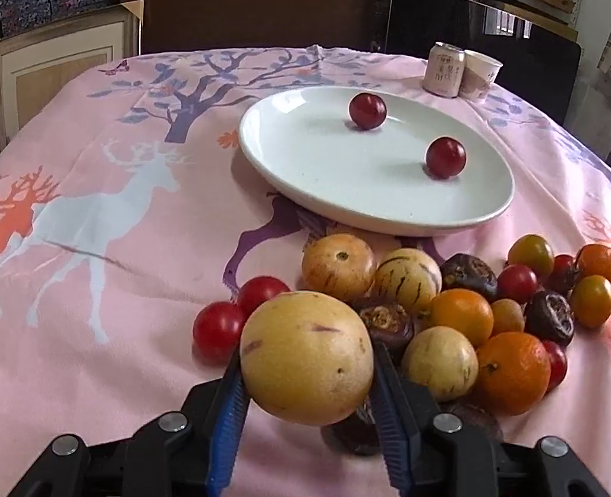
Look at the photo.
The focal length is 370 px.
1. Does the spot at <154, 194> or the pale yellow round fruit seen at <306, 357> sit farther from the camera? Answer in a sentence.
That would be the spot at <154, 194>.
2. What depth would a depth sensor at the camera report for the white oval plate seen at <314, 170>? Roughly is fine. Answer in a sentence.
That's 314 mm.
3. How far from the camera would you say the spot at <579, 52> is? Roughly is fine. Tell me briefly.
Roughly 1138 mm.
